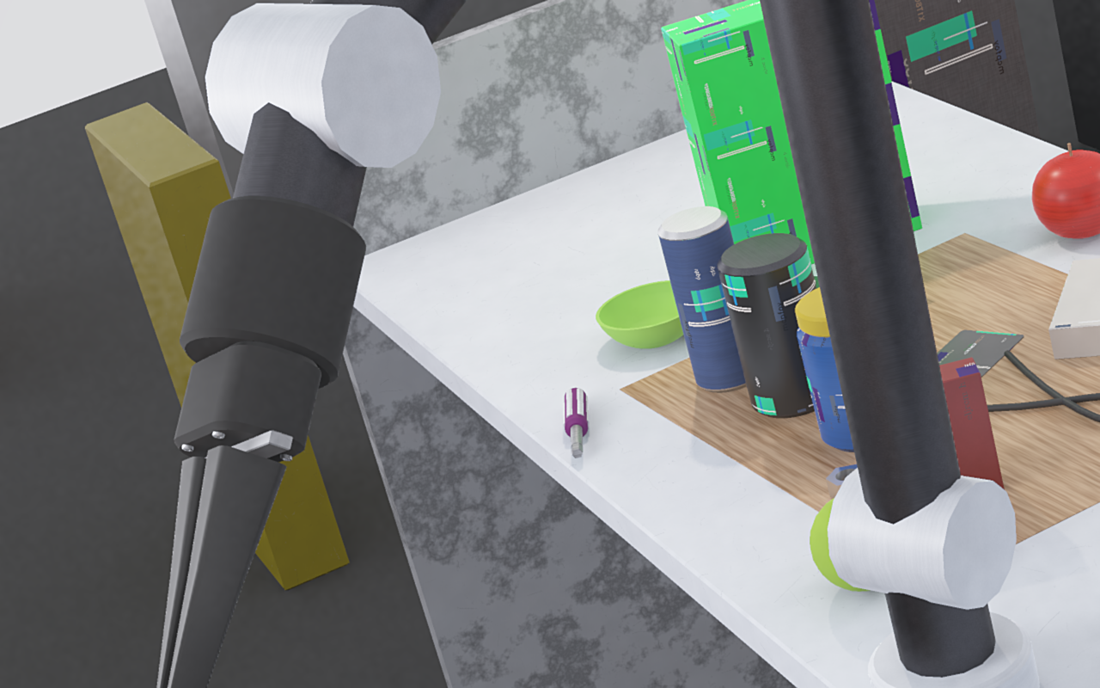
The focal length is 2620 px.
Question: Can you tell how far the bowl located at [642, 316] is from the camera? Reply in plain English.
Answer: Roughly 2.12 meters.

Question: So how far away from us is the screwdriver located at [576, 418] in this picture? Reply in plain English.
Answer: Close to 1.96 meters.

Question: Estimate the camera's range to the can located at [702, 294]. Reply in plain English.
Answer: 1.94 meters from the camera.

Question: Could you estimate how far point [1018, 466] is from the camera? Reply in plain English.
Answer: Point [1018, 466] sits about 1.76 meters away.

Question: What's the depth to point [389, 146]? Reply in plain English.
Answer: Looks like 1.17 meters.

